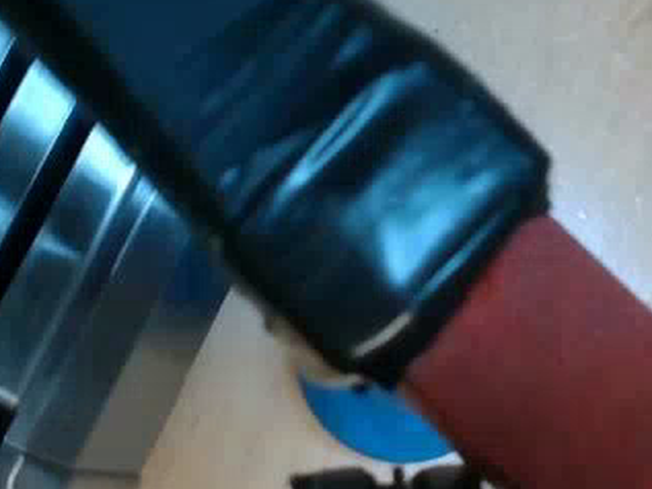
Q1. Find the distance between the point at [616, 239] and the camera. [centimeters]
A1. 30.3 centimeters

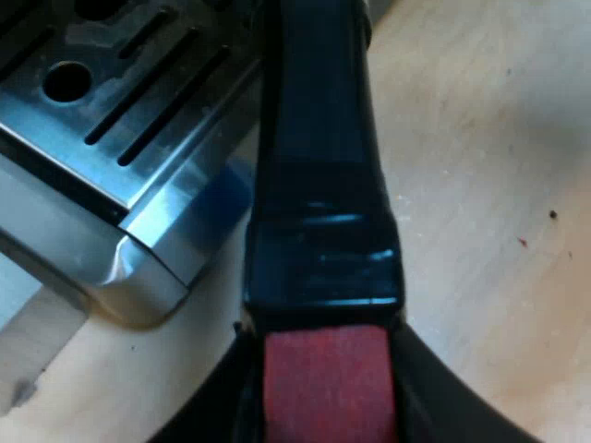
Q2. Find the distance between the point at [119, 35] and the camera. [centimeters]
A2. 23.3 centimeters

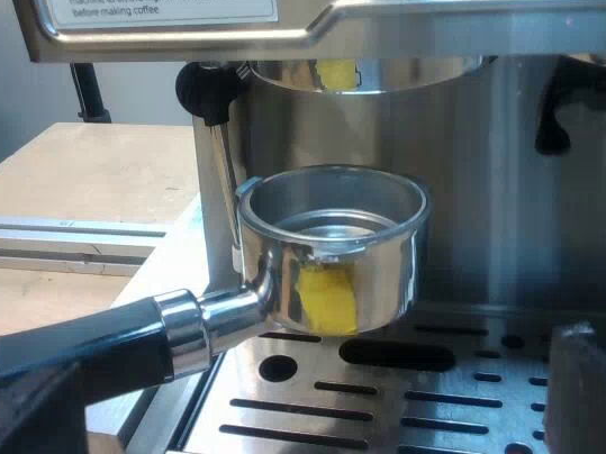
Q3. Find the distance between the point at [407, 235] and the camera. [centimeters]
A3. 19.7 centimeters

